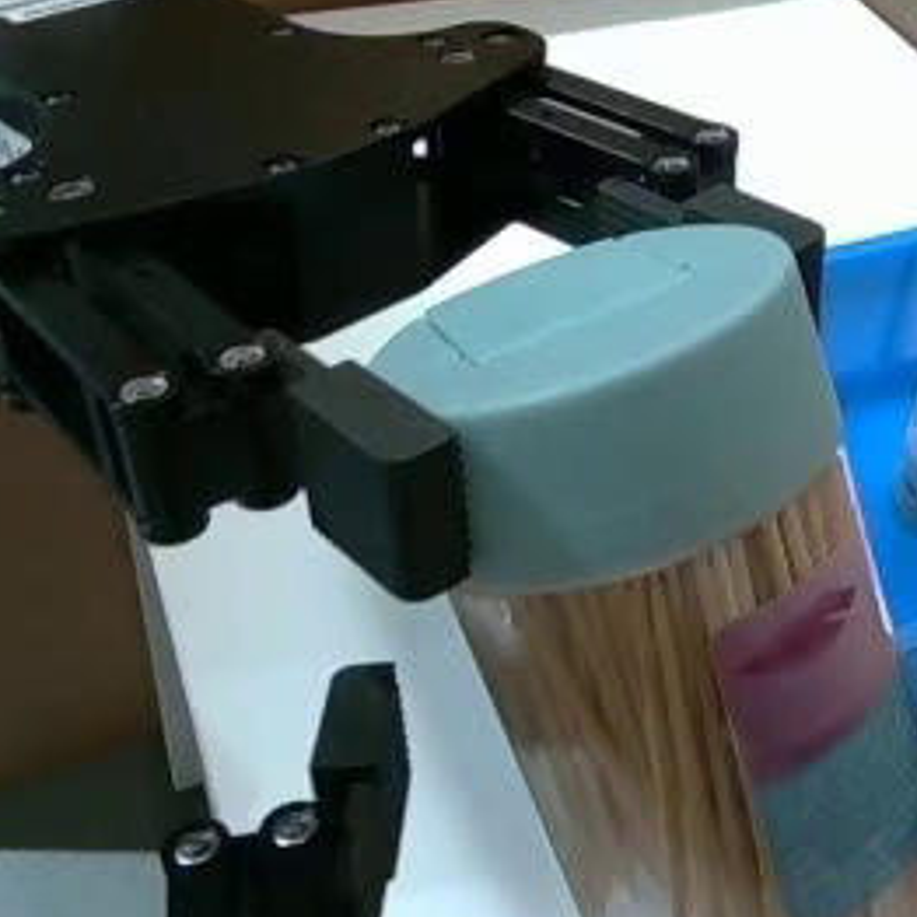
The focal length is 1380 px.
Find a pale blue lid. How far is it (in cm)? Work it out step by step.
Pixel: (635, 397)
Endpoints: (466, 464), (814, 334)
Size in pixels = √((814 - 466)² + (464 - 334)²) = 371 px
True size ≈ 3.7 cm
Distance = focal length · true size / size in pixels = 1380 · 3.7 / 371 = 13.8 cm
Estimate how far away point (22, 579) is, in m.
0.940
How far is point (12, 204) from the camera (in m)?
0.163
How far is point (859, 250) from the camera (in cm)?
55.1
